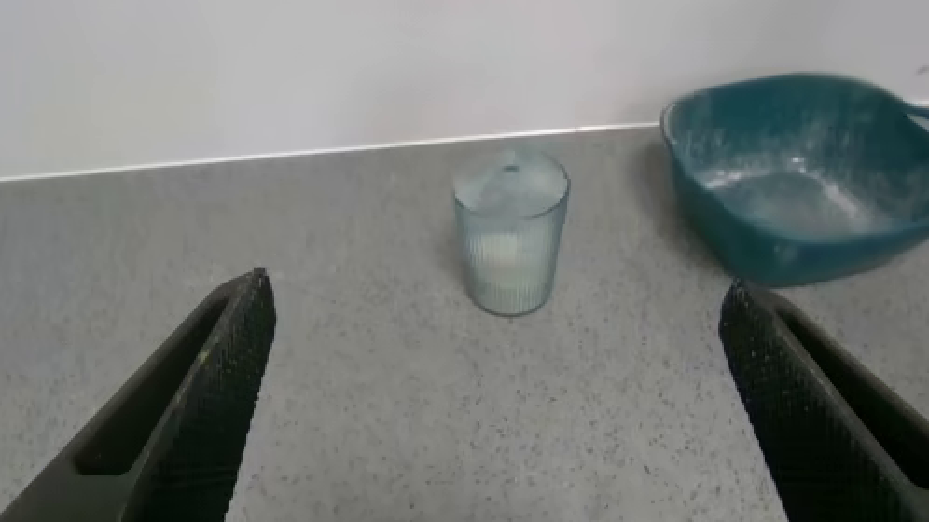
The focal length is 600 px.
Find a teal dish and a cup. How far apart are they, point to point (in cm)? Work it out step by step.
Teal dish: pixel (819, 172), depth ≈ 55.7 cm
Cup: pixel (510, 232), depth ≈ 41.2 cm
Difference across the image ≈ 31.5 cm
Depth difference = 55.7 - 41.2 = 14.5 cm
Distance = √(difference across the image² + depth difference²) = √(31.5² + 14.5²) = 34.7 cm
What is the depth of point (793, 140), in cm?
56.0
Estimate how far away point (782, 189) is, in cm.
55.9
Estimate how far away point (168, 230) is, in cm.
60.3
